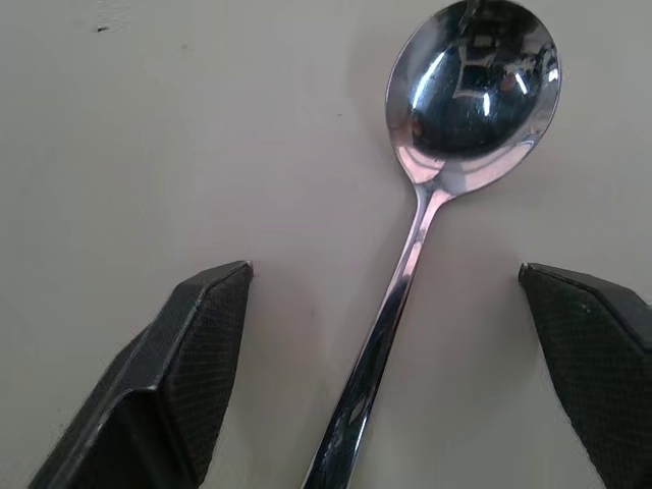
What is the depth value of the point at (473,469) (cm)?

8.6 centimetres

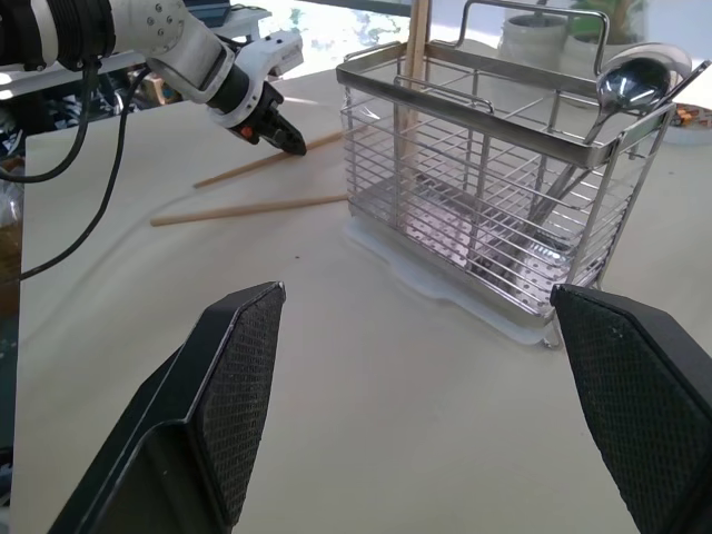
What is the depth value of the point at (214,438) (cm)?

6.1 centimetres

